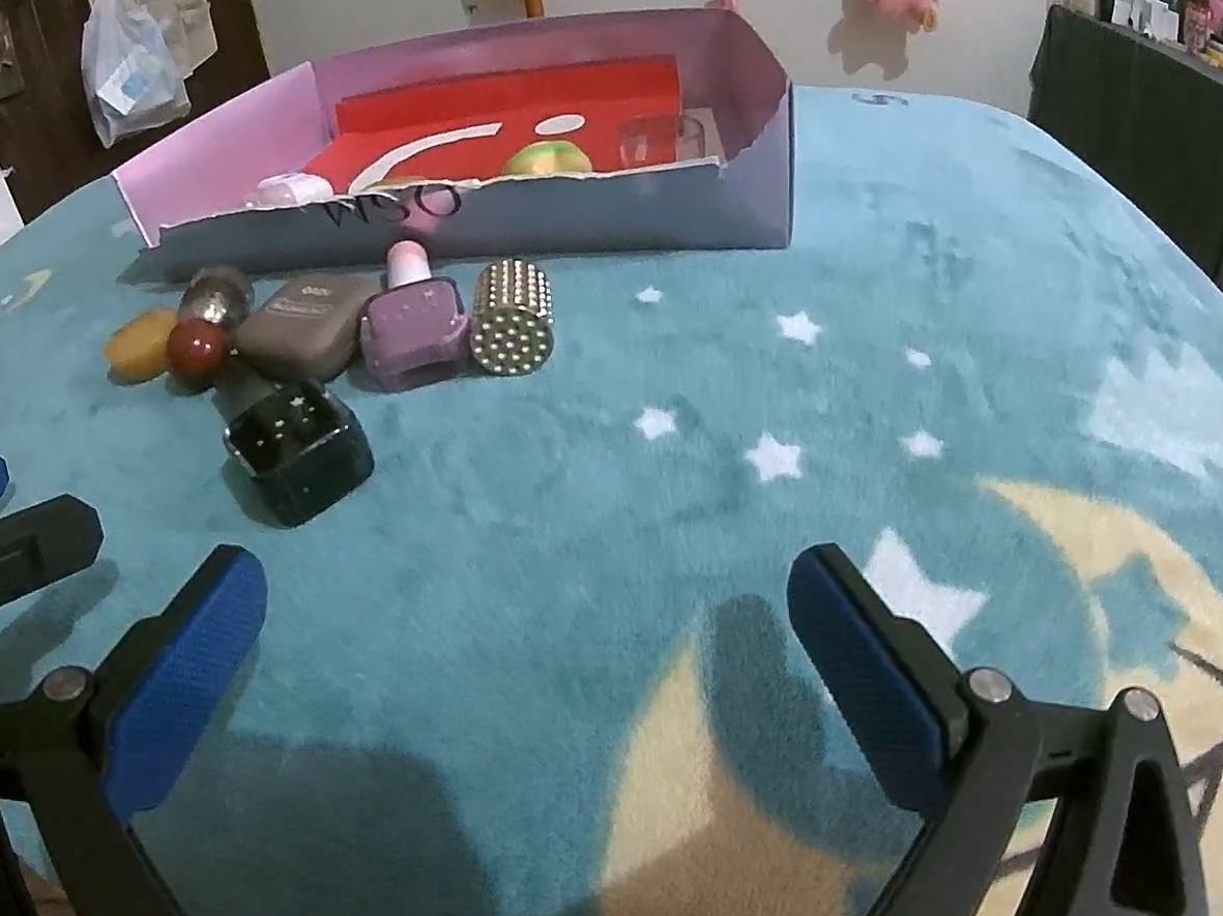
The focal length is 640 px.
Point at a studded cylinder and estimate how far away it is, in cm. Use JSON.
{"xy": [514, 292], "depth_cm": 19.3}
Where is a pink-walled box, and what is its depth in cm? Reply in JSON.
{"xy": [186, 189], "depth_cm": 31.8}
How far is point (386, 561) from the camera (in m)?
0.148
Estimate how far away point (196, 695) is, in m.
0.078
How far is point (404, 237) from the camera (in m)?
0.255
